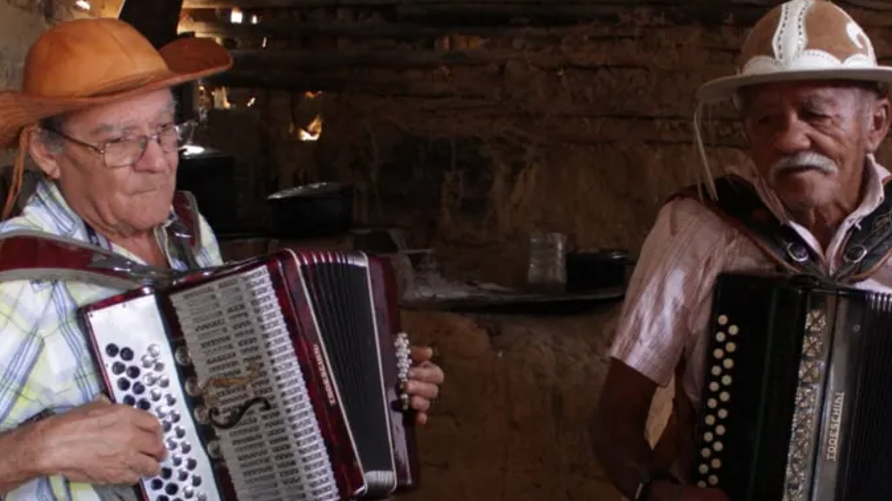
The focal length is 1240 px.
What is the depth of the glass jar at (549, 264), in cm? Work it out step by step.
Endpoints: (546, 231), (546, 290)
Real size ≈ 23.3 cm
Size in pixels = 290 - 231 = 59 px
Distance = focal length · real size / size in pixels = 1240 · 23.3 / 59 = 489.7 cm
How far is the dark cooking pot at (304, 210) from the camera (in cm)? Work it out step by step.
Endpoints: (268, 215), (353, 205)
Real size ≈ 31.7 cm
Size in pixels = √((353 - 268)² + (215 - 205)²) = 86 px
Distance = focal length · real size / size in pixels = 1240 · 31.7 / 86 = 457.1 cm
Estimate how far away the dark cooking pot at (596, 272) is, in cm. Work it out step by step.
Endpoints: (566, 269), (634, 264)
Real size ≈ 25.2 cm
Size in pixels = √((634 - 566)² + (269 - 264)²) = 68 px
Distance = focal length · real size / size in pixels = 1240 · 25.2 / 68 = 459.5 cm
